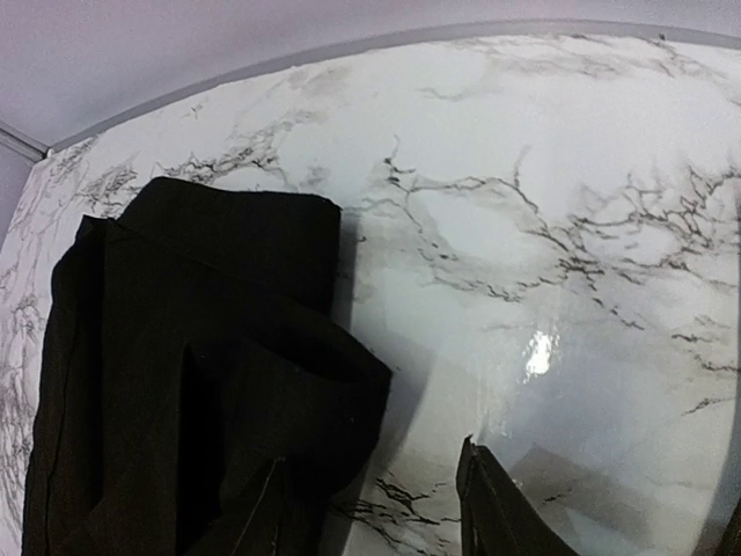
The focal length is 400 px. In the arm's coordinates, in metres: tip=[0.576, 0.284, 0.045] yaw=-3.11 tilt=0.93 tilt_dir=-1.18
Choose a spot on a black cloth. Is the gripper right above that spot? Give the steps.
Black cloth: at (210, 408)
Spot straight below the gripper: (403, 467)
Offset right in the image ≈ -0.071 m
Offset up in the image ≈ 0.019 m
Image right, in the arm's axes = (cos(yaw), sin(yaw)) = (cos(-3.11), sin(-3.11)) = (-1.000, -0.032)
Image up, in the arm's axes = (-sin(yaw), cos(yaw)) = (0.032, -1.000)
Move = offset right × image right + offset up × image up = -0.071 × (-1.000, -0.032) + 0.019 × (0.032, -1.000) = (0.072, -0.017) m
New position = tip + move = (0.576, 0.284) + (0.072, -0.017) = (0.648, 0.267) m
Distance to move = √(0.072² + (-0.017)²) = 0.074 m
Lined up (within 0.02 m)? 0.074 ≥ 0.02, so no
